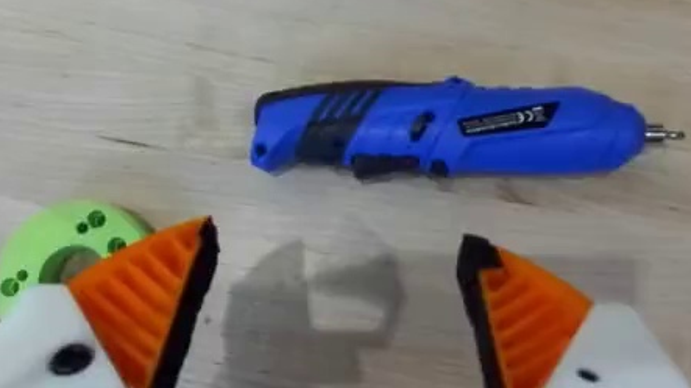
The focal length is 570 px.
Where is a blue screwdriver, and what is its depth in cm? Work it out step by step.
Position in the image: (446, 126)
Opposite edges: (252, 131), (645, 122)
Span in the image = √((645 - 252)² + (131 - 122)²) = 393 px
True span ≈ 19.8 cm
Distance = focal length · true span / span in the image = 570 · 19.8 / 393 = 28.7 cm
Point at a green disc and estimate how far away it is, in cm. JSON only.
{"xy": [55, 245], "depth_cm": 30.6}
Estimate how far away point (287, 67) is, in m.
0.340
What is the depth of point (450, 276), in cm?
31.5
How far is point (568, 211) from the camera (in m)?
0.318
